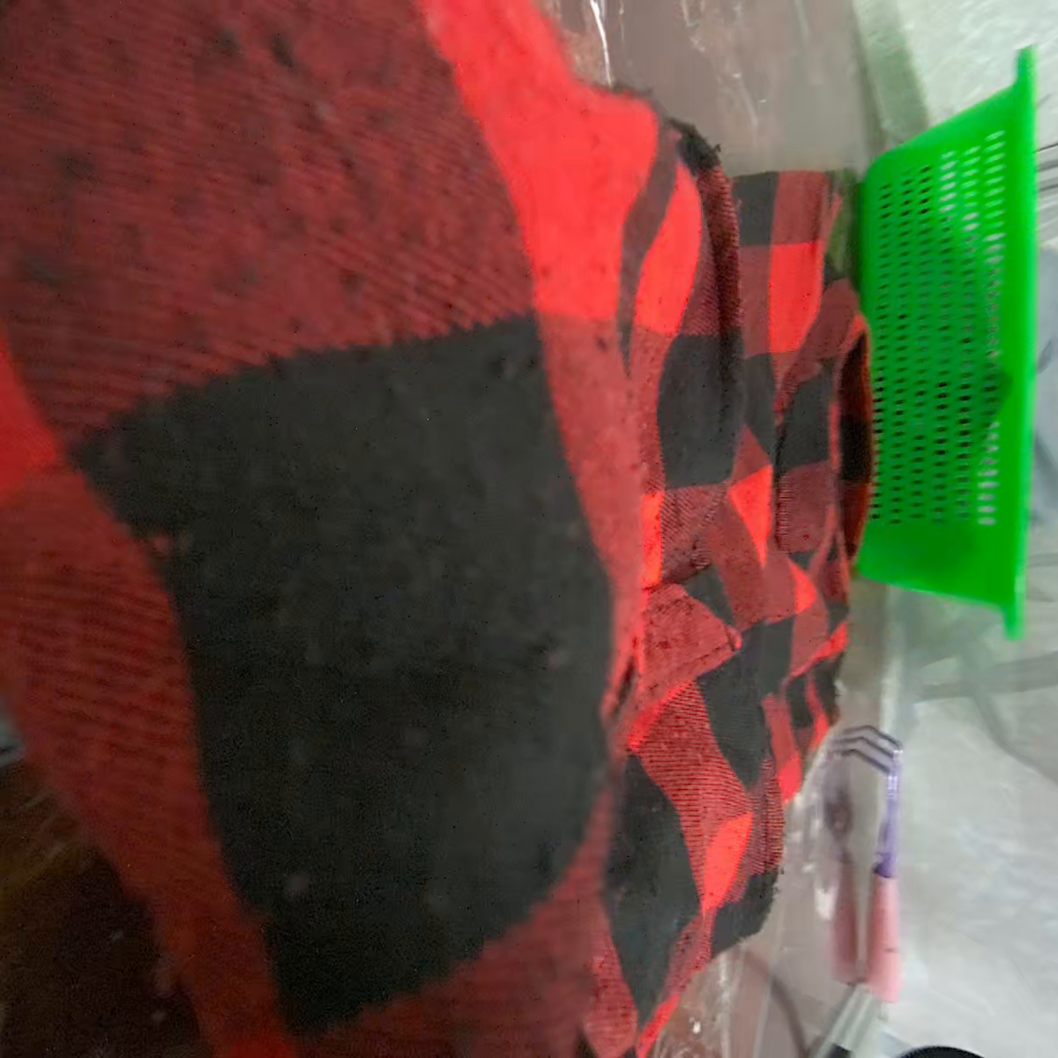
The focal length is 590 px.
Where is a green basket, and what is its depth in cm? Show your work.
Position in the image: (951, 189)
Opposite edges: (946, 595), (949, 120)
Apparent size = sqrt((949 - 946)**2 + (595 - 120)**2) = 475 px
Actual size ~ 31.6 cm
Distance = focal length * actual size / apparent size = 590 * 31.6 / 475 = 39.3 cm
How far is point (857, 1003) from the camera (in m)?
0.472
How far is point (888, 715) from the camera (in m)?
0.566
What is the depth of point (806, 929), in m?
0.354
